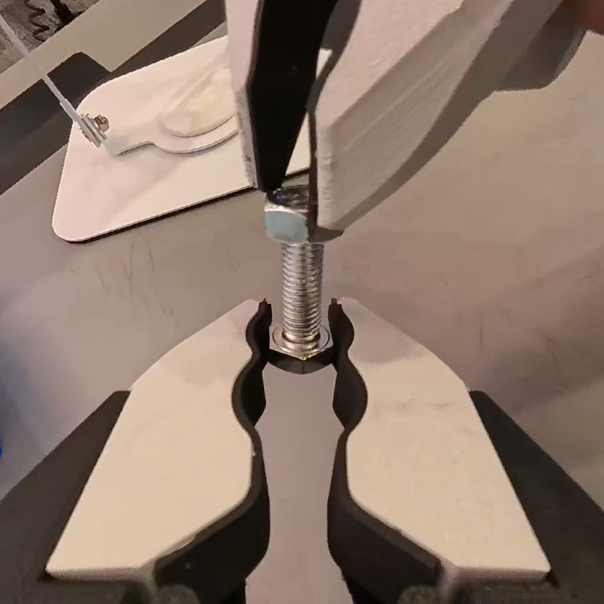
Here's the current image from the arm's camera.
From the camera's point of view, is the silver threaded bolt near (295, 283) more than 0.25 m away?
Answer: no
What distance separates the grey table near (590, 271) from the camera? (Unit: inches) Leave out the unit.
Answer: 7.7
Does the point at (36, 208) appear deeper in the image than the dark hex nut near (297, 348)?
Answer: yes
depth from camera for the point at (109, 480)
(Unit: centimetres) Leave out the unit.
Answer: 7.2
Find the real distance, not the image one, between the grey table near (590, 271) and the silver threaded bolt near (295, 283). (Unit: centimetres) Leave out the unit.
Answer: 14.9
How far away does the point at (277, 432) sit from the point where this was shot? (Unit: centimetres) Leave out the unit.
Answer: 19.6
